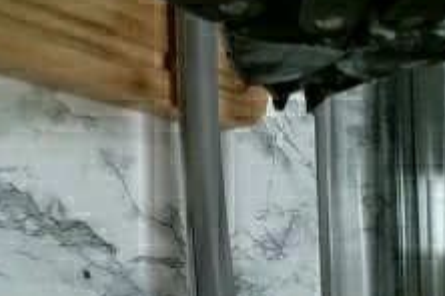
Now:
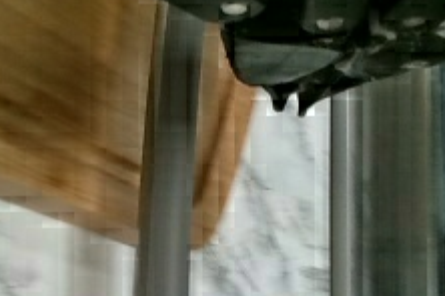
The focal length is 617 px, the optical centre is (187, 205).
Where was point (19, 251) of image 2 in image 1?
[118, 141]
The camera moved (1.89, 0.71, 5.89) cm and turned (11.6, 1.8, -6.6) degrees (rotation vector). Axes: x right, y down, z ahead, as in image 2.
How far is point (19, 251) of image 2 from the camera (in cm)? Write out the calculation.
Same point in image 1: (118, 141)
Lens distortion: small
Corrected for the turn = (118, 141) rotated by (-11.6, -1.8, 6.6) degrees = (99, 257)
Shift in x = 99 - 19 = 80 px
Pixels from centre = 99 - 187 = -88 px
Depth = (focal length · move right - pixels from centre · move ahead) / shift = (617 · 1.89 - (-88) · 5.89) / 80 = (1166.13 - (-518.32)) / 80 = 1684.45 / 80 = 21.1 cm
